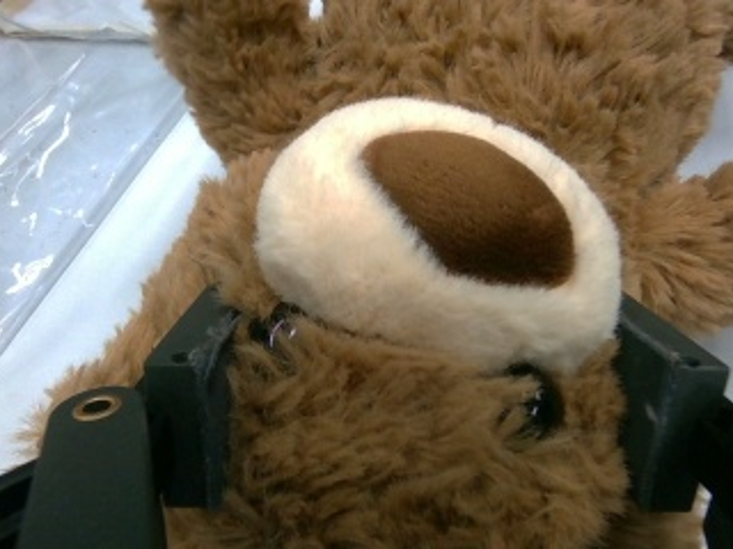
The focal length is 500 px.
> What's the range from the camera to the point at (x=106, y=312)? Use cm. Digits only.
21.6
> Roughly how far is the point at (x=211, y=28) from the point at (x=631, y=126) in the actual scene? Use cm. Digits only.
10.1
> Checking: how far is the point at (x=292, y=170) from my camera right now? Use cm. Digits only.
7.6
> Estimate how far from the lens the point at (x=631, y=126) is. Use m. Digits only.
0.122
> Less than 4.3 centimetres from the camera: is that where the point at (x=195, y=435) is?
nope
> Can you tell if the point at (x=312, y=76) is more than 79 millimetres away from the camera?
yep
